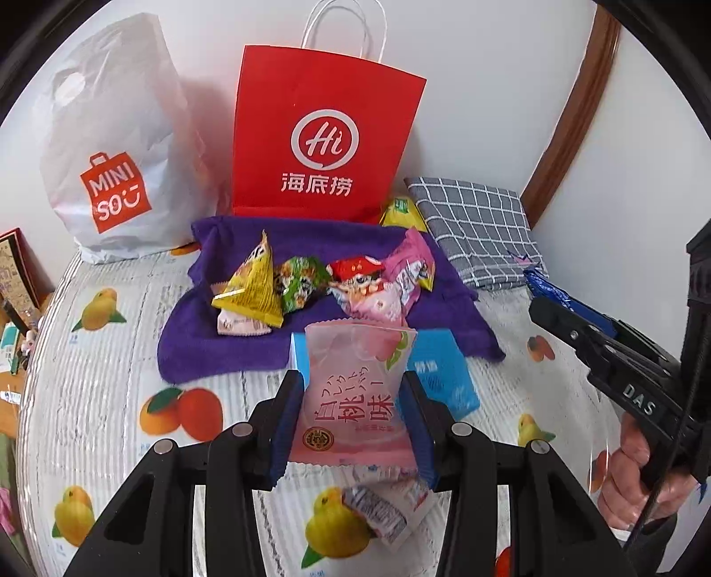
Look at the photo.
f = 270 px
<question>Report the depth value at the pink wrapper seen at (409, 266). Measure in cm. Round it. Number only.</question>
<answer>31</answer>
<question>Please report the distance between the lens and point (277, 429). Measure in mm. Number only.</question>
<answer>78</answer>
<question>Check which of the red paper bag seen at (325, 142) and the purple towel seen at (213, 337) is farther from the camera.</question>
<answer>red paper bag</answer>
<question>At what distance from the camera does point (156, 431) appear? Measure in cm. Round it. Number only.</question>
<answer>17</answer>
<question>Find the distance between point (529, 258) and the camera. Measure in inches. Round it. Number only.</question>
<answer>20</answer>
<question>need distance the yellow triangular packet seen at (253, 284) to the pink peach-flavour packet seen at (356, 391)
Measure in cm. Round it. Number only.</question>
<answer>17</answer>
